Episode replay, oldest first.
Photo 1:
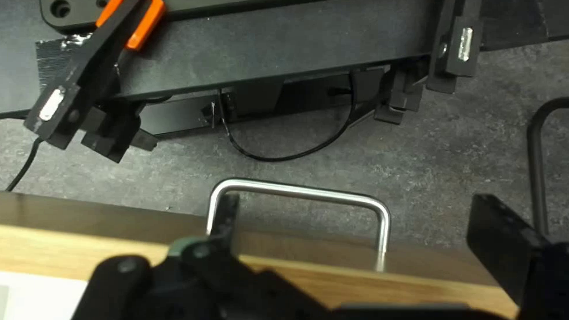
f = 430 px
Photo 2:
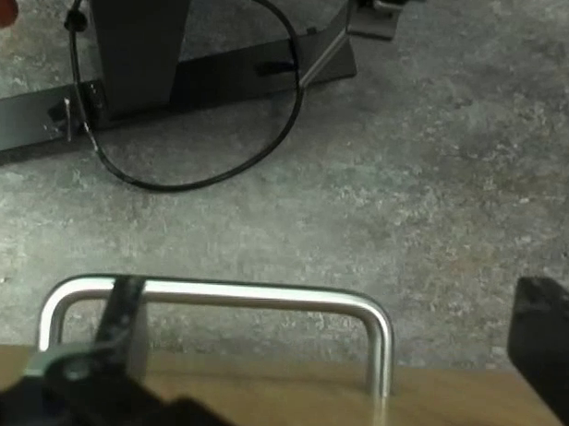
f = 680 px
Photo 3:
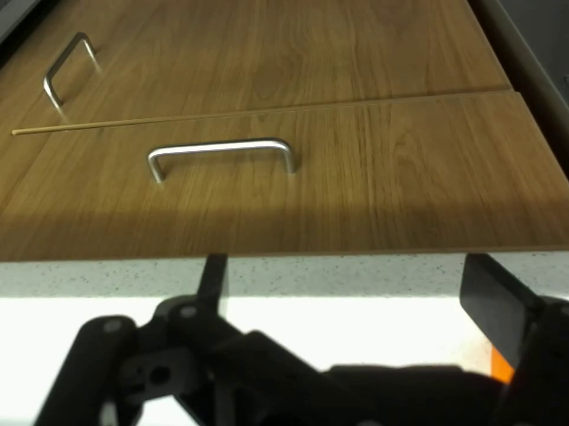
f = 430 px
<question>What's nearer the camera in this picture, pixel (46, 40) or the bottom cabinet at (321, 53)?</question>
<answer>The bottom cabinet at (321, 53)</answer>
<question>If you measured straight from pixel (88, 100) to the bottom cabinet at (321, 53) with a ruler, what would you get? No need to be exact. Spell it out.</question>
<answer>Twenty-four centimetres</answer>
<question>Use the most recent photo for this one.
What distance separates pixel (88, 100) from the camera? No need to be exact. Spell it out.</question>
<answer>Forty-four centimetres</answer>
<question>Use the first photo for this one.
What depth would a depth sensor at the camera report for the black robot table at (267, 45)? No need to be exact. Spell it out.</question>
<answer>Twenty-eight centimetres</answer>
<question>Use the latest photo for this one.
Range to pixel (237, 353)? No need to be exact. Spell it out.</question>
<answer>Nine centimetres</answer>
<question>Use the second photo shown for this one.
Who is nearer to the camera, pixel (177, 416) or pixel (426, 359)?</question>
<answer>Pixel (177, 416)</answer>
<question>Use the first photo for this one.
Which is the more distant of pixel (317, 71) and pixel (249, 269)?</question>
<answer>Pixel (317, 71)</answer>
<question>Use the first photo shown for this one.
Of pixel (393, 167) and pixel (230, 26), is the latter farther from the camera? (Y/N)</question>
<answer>N</answer>
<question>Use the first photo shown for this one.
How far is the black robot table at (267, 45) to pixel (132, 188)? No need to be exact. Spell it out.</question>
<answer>Eighty centimetres</answer>
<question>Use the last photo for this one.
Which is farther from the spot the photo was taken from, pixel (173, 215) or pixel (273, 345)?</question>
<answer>Pixel (173, 215)</answer>
